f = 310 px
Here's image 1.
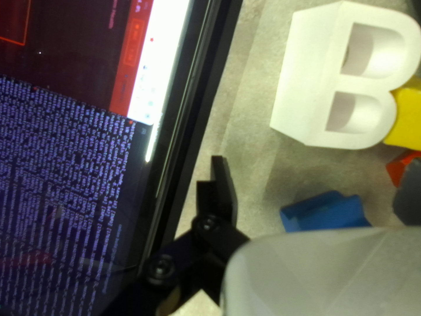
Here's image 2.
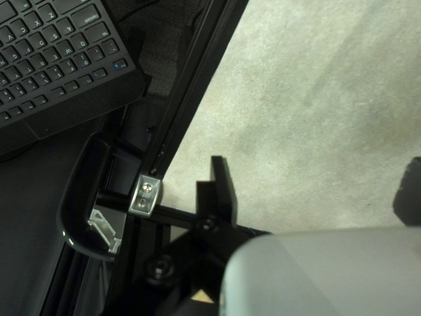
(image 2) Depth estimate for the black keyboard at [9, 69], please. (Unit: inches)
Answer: Roughly 13.9 inches.
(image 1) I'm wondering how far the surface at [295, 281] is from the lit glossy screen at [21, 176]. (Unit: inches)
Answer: It comes to 7.1 inches.
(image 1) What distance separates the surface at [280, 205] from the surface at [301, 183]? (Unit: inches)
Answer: Around 0.8 inches.
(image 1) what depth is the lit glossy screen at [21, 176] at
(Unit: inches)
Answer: 7.4 inches from the camera.
